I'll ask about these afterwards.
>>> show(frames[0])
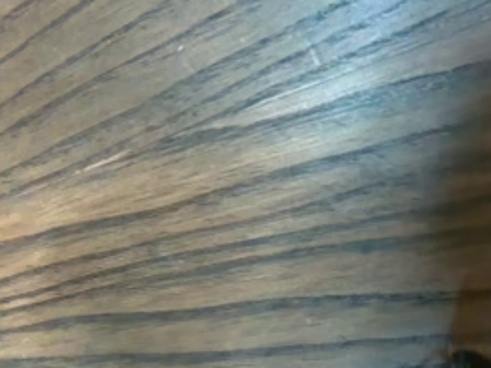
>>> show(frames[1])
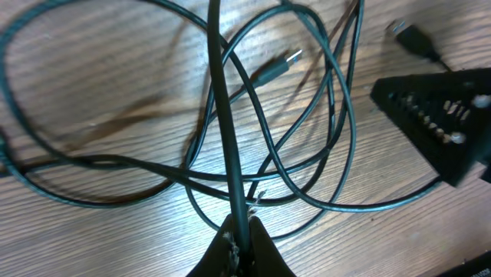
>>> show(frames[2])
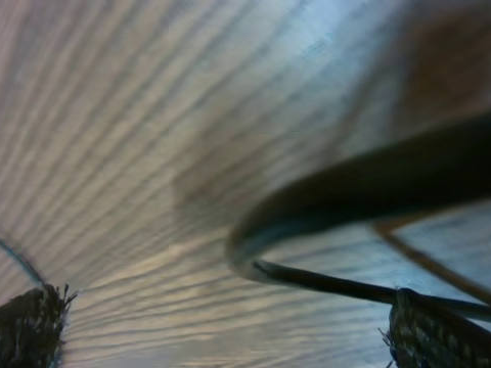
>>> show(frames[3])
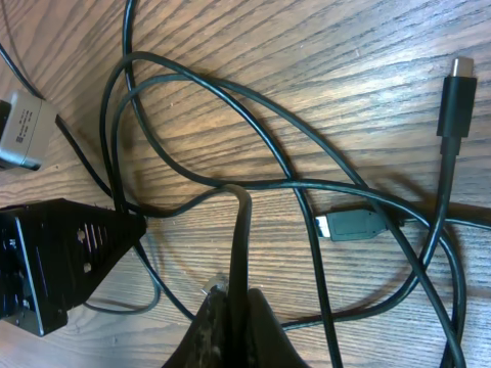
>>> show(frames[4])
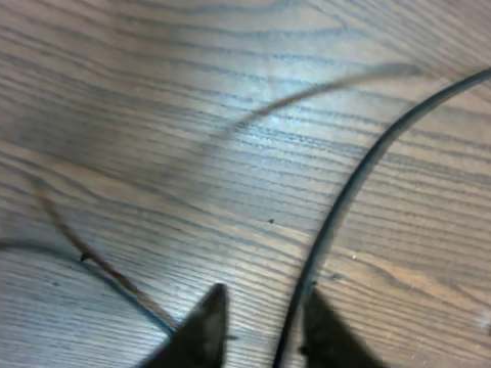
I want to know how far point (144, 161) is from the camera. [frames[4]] 18.0 cm
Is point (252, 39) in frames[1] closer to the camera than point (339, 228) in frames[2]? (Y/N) N
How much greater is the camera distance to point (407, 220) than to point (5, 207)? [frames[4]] 3.7 cm
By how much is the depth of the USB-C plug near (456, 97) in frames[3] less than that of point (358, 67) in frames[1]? 8.8 cm
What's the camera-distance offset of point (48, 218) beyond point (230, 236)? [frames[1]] 11.5 cm
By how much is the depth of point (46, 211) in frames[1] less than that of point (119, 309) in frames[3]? 15.5 cm
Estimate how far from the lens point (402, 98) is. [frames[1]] 16.7 cm
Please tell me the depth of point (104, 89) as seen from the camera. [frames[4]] 17.0 cm
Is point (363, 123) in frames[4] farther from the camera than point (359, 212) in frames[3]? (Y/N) Y
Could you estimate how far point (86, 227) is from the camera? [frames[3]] 20.1 cm
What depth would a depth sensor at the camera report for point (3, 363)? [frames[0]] 15.3 cm
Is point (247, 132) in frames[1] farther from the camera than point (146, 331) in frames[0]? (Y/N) Y
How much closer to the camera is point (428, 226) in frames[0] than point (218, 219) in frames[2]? 3.0 cm
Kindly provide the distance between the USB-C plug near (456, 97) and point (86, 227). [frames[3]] 20.2 cm
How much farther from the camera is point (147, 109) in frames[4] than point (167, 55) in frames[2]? 5.8 cm
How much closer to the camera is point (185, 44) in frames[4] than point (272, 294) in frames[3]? 4.8 cm
